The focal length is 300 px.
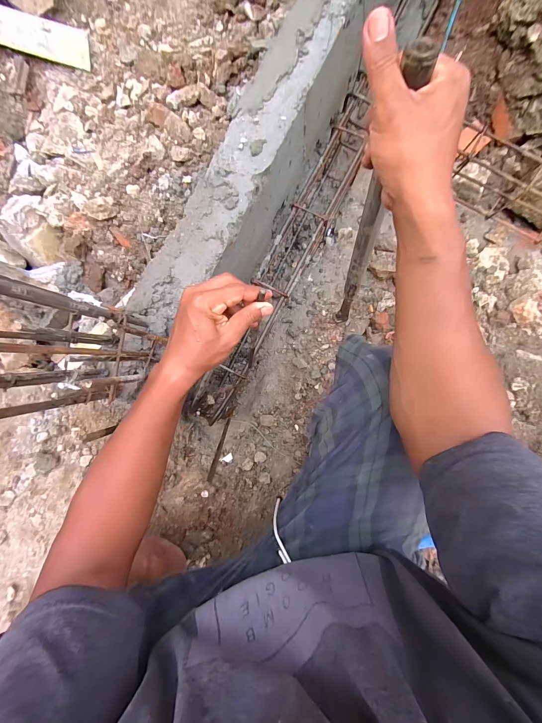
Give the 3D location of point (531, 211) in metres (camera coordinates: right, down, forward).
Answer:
(0.707, -0.408, 0.813)

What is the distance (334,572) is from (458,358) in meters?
0.233

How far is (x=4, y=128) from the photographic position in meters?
0.740

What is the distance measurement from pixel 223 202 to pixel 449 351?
47.4 centimetres

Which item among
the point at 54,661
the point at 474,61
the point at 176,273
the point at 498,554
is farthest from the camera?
the point at 474,61

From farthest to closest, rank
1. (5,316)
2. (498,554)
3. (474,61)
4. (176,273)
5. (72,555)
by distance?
1. (474,61)
2. (5,316)
3. (176,273)
4. (72,555)
5. (498,554)

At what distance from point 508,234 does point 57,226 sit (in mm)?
1166

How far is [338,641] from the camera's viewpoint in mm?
206

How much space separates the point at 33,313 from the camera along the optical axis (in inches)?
27.11

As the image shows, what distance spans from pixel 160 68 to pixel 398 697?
3.604 ft

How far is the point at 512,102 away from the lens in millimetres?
774

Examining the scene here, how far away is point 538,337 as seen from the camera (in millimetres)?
770

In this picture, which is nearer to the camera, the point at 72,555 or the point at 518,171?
the point at 72,555

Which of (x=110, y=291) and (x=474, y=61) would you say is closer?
(x=110, y=291)

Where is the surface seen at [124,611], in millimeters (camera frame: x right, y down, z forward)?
(-135, 230, 276)

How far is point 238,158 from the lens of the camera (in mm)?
558

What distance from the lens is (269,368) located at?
0.815 m

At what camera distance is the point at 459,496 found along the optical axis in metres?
0.239

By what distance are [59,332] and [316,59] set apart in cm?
65.2

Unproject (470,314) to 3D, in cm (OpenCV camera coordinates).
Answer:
(17.2, -4.1, 26.0)

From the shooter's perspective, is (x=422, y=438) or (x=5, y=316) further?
(x=5, y=316)

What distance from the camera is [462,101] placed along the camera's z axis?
0.228 metres

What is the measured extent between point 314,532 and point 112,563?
233 millimetres
